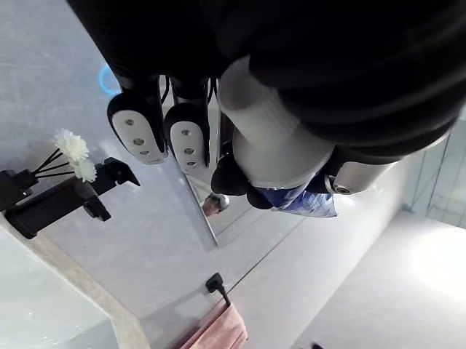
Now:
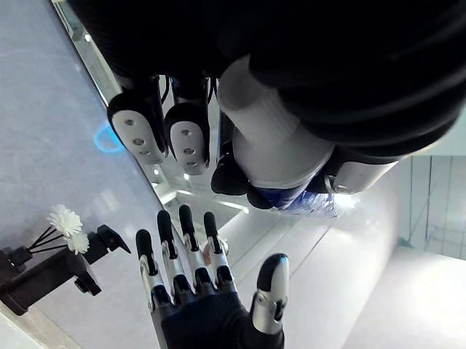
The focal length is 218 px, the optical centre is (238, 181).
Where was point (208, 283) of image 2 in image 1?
moved
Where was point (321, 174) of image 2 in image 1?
on the gripper
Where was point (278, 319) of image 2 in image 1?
moved
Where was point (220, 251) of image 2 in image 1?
moved
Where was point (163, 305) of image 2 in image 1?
moved
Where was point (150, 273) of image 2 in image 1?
moved
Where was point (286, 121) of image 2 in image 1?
on the gripper
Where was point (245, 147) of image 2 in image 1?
on the gripper
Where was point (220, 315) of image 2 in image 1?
moved
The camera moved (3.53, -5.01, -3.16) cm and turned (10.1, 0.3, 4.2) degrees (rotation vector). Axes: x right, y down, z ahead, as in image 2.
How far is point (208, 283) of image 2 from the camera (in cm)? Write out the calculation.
Match in image 1: it moved, so can't triangulate
Estimated depth ≈ 20.0 cm
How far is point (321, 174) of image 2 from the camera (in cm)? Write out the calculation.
Match in image 1: it moves with the camera, so can't triangulate
Estimated depth ≈ 11.0 cm
